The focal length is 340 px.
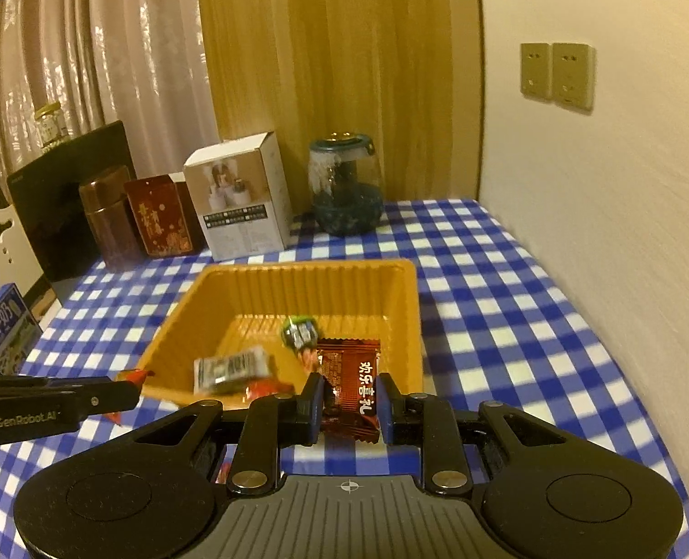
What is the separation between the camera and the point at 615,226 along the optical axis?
0.29 meters

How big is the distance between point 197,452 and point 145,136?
167.6 cm

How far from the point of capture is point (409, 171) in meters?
0.64

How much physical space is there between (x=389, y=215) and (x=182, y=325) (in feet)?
1.40

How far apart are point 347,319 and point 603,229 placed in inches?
13.17

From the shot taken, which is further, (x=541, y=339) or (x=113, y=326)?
(x=113, y=326)

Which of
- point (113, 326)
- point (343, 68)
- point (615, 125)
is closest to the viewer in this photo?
point (615, 125)

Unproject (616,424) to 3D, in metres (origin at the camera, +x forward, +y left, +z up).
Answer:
(0.235, -0.271, -0.139)

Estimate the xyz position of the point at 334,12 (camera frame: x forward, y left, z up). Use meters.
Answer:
(0.456, 0.019, 0.465)

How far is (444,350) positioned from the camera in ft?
1.17

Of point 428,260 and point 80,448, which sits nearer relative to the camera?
point 80,448

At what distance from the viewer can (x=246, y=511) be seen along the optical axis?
46 millimetres

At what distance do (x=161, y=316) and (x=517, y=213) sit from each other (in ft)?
1.97

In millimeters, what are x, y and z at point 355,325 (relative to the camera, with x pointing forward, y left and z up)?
(402, -13, -54)

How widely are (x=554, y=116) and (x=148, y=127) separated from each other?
155.9 cm

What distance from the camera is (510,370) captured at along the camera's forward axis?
319 millimetres

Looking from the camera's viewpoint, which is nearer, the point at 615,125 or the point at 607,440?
the point at 607,440

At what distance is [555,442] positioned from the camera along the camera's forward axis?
0.204 feet

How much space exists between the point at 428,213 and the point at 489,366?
14.76 inches

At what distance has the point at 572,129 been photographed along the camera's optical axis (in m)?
0.33

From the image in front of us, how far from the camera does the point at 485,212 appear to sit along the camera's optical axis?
0.62m

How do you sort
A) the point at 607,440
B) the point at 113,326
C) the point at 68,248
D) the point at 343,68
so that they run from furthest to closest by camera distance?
the point at 68,248, the point at 343,68, the point at 113,326, the point at 607,440

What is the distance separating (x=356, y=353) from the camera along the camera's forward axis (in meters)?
0.15
